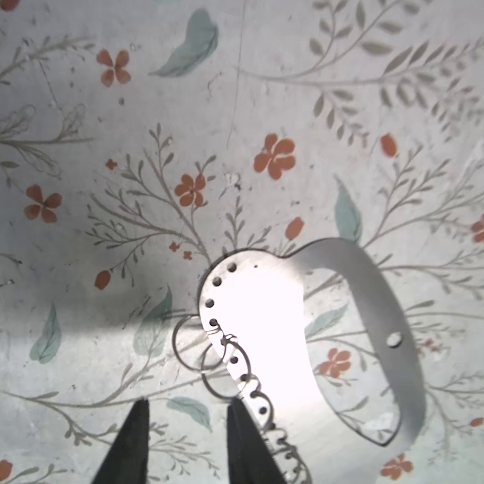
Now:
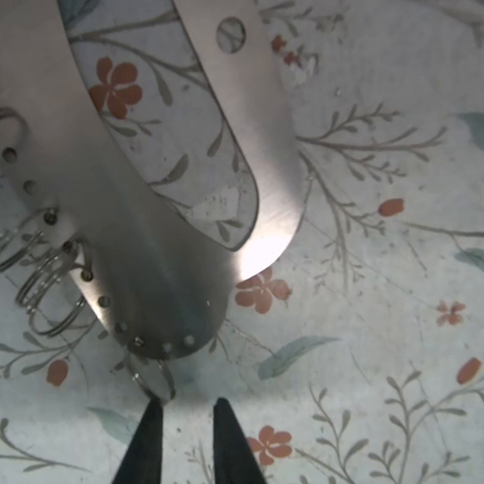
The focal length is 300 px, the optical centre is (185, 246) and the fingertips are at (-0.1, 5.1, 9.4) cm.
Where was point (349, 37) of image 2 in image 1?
[467, 339]
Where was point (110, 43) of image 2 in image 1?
[338, 341]
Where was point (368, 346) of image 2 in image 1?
out of view
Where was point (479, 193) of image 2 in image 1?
out of view
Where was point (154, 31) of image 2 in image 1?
[363, 335]
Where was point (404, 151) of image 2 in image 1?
out of view
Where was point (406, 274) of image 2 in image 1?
[480, 457]
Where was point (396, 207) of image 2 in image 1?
[479, 422]
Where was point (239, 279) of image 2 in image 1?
[384, 462]
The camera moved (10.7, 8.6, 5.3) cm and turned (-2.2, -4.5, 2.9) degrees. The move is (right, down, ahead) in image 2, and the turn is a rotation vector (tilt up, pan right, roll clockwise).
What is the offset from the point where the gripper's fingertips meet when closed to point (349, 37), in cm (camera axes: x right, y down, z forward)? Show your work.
In image 1: (467, 339)
Lens distortion: small
With the camera's turn undone = (467, 339) rotated by (2.2, 4.5, -2.9) degrees = (516, 318)
Shift in y = 318 − 37 = 281 px
Pixels from centre = 318 − 246 = 72 px
Depth = (focal length × move down − pixels from centre × move ahead) / shift = (300 × 8.6 − 72 × 5.3) / 281 = (2580 − 381.6) / 281 = 2198.4 / 281 = 7.8 cm
Right of the camera ≈ 4.3 cm
Down from the camera ≈ -5.1 cm
From the fingertips = (right, down, depth) − fingertips = (4.3, -5.1, 7.8) − (-0.1, 5.1, 9.4) = (4.4, -10.2, -1.6) cm
Between the fingers? no
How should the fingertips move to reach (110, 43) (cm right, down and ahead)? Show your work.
In image 1: (338, 341)
Lens distortion: small
With the camera's turn undone = (338, 341) rotated by (2.2, 4.5, -2.9) degrees = (372, 324)
Shift in y = 324 − 43 = 281 px
Pixels from centre = 324 − 246 = 78 px
Depth = (focal length × move down − pixels from centre × move ahead) / shift = (300 × 8.6 − 78 × 5.3) / 281 = (2580 − 413.4) / 281 = 2166.6 / 281 = 7.7 cm
Right of the camera ≈ -1.9 cm
Down from the camera ≈ -4.9 cm
From the fingertips = (right, down, depth) − fingertips = (-1.9, -4.9, 7.7) − (-0.1, 5.1, 9.4) = (-1.8, -10.0, -1.7) cm
Between the fingers? no
